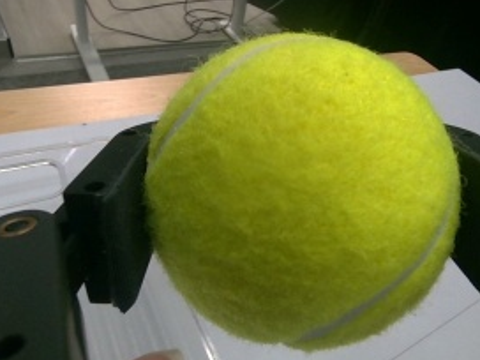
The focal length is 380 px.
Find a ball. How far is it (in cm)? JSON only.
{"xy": [300, 186], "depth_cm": 7.1}
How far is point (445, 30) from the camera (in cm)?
135.4
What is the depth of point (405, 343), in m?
0.266
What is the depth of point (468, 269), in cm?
9.3
